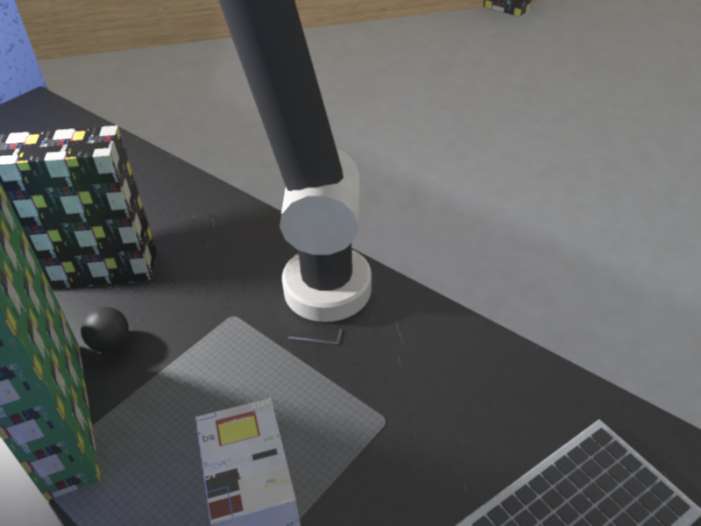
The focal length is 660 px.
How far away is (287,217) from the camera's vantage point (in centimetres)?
75.1

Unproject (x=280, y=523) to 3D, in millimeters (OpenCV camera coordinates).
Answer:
(-56, 209, 531)

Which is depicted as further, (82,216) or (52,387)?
(82,216)

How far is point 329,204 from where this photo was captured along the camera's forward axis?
73.6cm

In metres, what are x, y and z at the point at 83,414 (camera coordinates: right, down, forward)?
(-0.293, 0.166, 0.725)

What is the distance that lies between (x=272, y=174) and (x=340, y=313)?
5.686 feet

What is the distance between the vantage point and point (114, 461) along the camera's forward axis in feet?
2.367

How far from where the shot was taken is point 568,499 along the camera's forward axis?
66.3 cm

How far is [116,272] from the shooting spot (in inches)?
35.68

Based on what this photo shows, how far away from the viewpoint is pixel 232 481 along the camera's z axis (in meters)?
0.524

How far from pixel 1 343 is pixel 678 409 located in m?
1.662

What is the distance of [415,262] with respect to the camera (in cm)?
213.9

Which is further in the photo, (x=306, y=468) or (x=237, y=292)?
(x=237, y=292)

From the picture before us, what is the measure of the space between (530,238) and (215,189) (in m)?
1.401

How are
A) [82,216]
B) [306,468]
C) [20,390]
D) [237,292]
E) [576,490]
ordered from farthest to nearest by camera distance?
[237,292]
[82,216]
[306,468]
[576,490]
[20,390]

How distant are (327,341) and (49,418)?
33.6cm

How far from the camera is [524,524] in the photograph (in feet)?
2.108

